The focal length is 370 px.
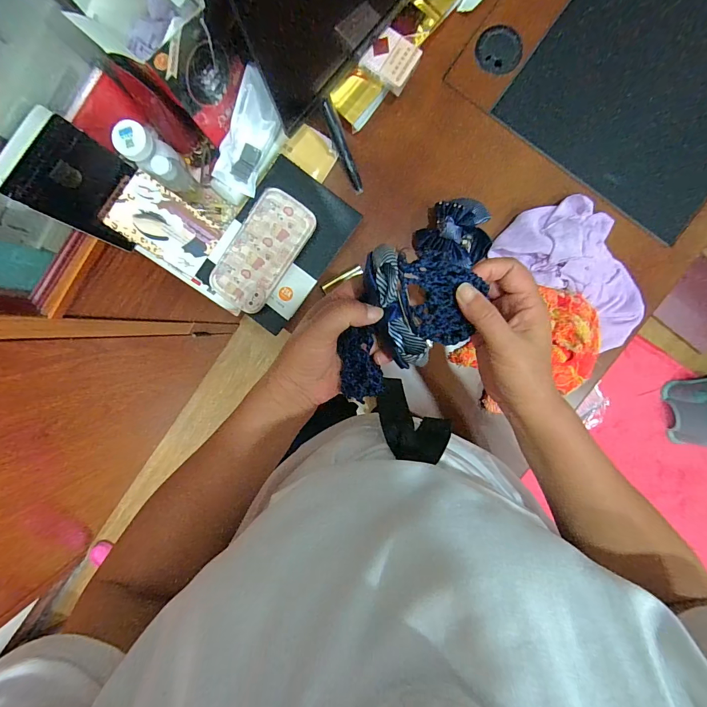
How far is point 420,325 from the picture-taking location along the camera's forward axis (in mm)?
308

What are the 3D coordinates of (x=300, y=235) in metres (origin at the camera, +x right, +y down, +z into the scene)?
(-0.072, -0.159, 0.492)

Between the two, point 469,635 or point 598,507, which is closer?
point 469,635

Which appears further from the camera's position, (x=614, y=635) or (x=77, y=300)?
(x=77, y=300)

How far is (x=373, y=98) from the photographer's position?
0.488m

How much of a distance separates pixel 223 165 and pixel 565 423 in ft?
1.654

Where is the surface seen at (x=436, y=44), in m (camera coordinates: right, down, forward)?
(0.114, -0.427, 0.506)

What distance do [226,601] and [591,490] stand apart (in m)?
0.282

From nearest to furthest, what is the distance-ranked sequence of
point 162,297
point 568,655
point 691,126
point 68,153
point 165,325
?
1. point 568,655
2. point 68,153
3. point 691,126
4. point 162,297
5. point 165,325

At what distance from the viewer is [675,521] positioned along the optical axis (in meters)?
1.366

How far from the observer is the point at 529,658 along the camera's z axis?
0.153m

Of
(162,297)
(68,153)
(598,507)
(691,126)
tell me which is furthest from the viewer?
(162,297)

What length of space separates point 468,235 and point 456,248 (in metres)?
0.029

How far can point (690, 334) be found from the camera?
1.384m

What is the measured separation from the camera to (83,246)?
503 mm

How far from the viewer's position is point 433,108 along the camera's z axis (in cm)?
51.4

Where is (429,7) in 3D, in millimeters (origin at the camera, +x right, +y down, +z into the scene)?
(98, -448, 472)

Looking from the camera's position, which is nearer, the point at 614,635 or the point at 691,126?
the point at 614,635

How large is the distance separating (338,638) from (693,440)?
1.634 metres

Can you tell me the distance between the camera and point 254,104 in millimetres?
465

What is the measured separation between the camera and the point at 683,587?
283 millimetres

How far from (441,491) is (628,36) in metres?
0.676

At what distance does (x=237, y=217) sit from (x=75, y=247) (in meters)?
0.222
